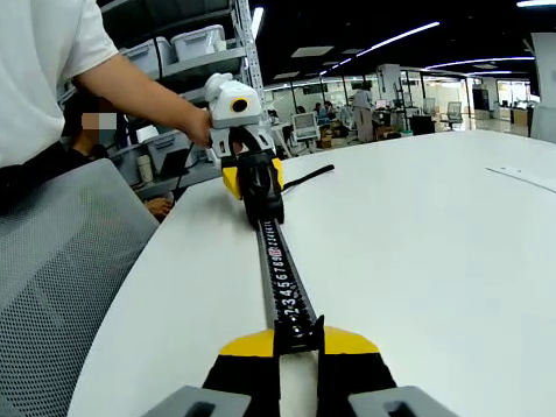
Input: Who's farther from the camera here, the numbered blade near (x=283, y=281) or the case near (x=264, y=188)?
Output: case
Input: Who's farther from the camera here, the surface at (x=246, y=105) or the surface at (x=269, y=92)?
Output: surface at (x=269, y=92)
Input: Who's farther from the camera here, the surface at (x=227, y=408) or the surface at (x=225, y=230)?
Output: surface at (x=225, y=230)
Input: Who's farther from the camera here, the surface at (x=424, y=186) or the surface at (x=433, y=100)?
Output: surface at (x=433, y=100)
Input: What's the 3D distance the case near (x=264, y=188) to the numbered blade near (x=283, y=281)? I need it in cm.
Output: 14.2
